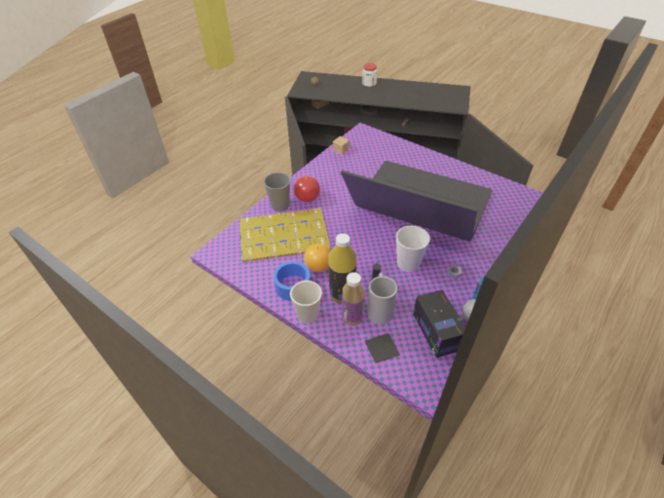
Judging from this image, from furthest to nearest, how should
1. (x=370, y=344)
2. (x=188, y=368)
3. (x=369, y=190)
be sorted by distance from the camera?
1. (x=369, y=190)
2. (x=370, y=344)
3. (x=188, y=368)

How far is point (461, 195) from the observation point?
1.435 m

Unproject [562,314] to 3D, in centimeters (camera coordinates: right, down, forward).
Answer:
(111.0, 31.5, 226.0)

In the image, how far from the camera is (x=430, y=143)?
254.0 centimetres

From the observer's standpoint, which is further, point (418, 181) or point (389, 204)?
point (418, 181)

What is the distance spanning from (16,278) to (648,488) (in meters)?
3.061

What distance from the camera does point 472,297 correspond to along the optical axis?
116.6 centimetres

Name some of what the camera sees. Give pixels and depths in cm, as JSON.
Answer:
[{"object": "tile", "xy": [382, 348], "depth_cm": 108.0}, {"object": "laptop", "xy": [418, 203], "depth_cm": 120.2}, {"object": "cup", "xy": [277, 195], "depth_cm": 135.5}]

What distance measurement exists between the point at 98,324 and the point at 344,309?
0.526m

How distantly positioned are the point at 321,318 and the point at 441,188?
60.1cm

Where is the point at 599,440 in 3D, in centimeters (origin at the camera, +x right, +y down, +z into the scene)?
(105.7, 75.9, 184.4)

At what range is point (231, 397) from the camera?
1.981 m

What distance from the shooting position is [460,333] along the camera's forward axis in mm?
1022

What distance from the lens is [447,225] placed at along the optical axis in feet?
4.169

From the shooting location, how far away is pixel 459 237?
1321 millimetres

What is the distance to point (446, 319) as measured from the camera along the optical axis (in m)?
1.049

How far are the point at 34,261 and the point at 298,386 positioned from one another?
1.342 m

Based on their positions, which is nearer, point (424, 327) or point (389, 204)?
point (424, 327)
